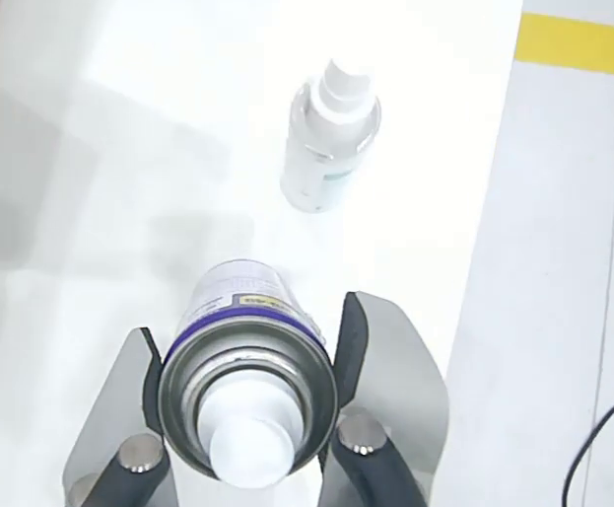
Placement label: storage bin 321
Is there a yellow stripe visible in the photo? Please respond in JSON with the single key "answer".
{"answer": "yes"}
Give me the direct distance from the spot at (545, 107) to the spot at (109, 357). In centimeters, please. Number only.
98
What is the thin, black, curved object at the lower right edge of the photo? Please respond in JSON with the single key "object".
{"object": "cable"}
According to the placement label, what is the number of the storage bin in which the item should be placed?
The item should be placed in storage bin 321.
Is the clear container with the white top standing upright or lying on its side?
Standing upright
